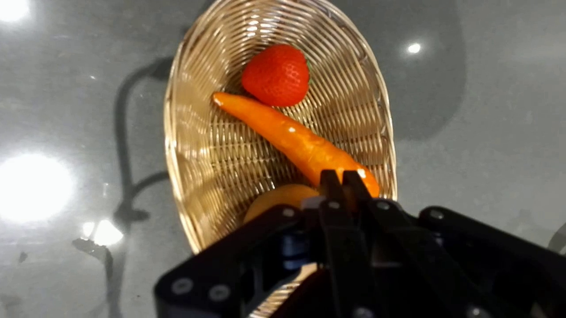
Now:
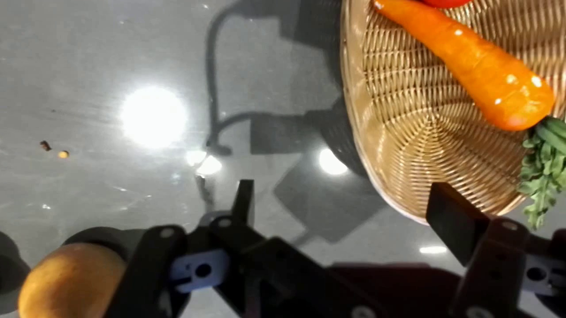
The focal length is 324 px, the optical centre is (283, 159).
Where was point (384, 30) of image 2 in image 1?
[229, 123]
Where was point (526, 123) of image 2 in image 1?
hidden
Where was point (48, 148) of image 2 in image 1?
out of view
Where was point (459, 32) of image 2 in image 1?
[292, 129]
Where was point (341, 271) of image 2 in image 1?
on the gripper
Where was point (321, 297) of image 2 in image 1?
on the gripper
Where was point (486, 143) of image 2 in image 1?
hidden
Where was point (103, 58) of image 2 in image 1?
out of view
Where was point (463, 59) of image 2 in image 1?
[299, 153]
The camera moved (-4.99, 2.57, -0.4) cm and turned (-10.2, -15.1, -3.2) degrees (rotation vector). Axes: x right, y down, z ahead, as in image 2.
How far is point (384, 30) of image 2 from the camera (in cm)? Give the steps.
Same point in image 1: (229, 123)
Lens distortion: small
With the camera's turn undone = (229, 123) rotated by (10.2, 15.1, 3.2) degrees = (319, 62)
Disparity in x = 319 - 384 = -65 px
Pixels from centre = 319 - 283 = 36 px
Depth = (focal length × move right - pixels from centre × move ahead) / disparity = (324 × (-4.99) - 36 × (-0.4)) / (-65) = (-1616.76 - (-14.4)) / (-65) = -1602.36 / (-65) = 24.7 cm
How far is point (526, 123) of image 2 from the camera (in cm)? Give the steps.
Same point in image 1: hidden, so can't triangulate
Depth ≈ 21.8 cm
